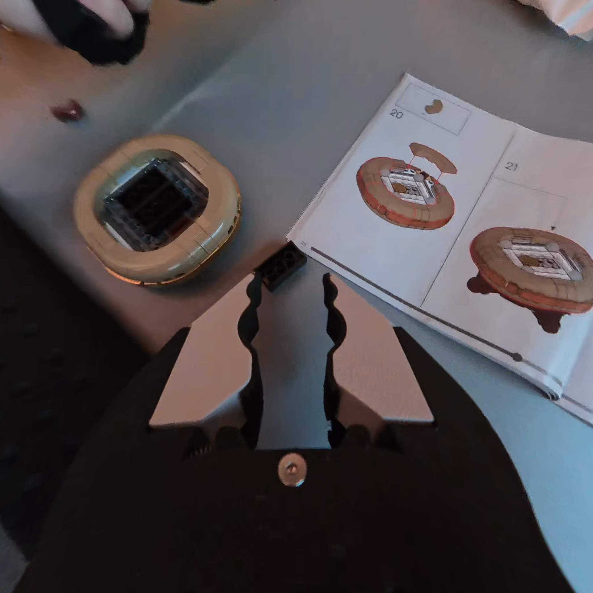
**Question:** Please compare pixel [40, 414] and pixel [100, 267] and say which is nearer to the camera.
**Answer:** pixel [40, 414]

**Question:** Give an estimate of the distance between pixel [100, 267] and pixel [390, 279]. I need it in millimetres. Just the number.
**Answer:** 199

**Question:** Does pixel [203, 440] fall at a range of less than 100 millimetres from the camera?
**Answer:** yes

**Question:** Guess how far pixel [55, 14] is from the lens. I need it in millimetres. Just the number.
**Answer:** 129

